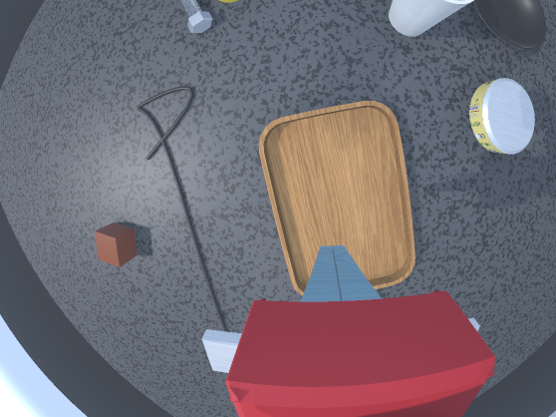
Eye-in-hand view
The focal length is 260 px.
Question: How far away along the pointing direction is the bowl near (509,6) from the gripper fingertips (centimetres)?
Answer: 12.4 centimetres.

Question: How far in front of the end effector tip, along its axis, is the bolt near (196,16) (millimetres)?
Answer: 106 millimetres.

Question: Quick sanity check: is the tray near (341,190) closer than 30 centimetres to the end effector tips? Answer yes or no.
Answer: Yes.

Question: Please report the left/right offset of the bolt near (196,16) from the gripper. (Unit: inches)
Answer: 5.3 inches to the left.

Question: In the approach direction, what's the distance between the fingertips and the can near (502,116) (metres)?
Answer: 0.089 metres.

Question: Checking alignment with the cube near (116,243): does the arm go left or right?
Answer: Left.

